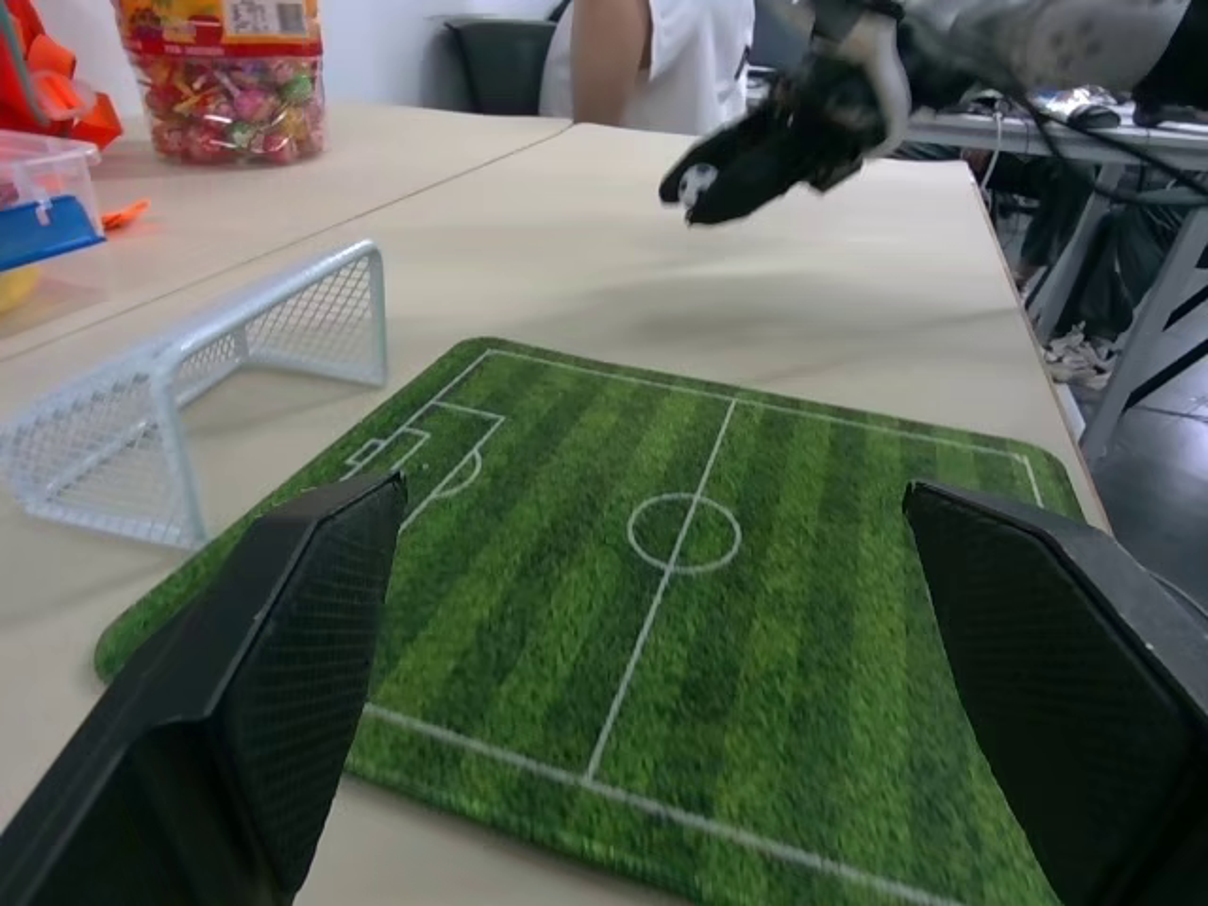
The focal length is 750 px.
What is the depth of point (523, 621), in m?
0.179
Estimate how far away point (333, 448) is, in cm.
24.1
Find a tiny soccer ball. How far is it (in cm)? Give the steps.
Position in the image: (699, 178)
Edge pixels: (680, 201), (710, 164)
Apparent size = √((710 − 680)² + (201 − 164)²) = 48 px
Real size ≈ 2.4 cm
Depth = focal length × real size ÷ apparent size = 750 × 2.4 ÷ 48 = 37.5 cm
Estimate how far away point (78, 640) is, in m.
0.169
